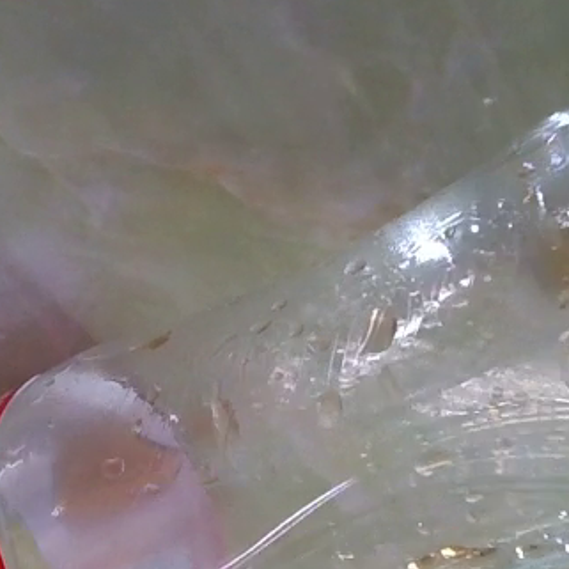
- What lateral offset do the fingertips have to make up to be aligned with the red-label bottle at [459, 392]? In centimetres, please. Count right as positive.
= 2.4
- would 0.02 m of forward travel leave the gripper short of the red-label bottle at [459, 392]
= yes
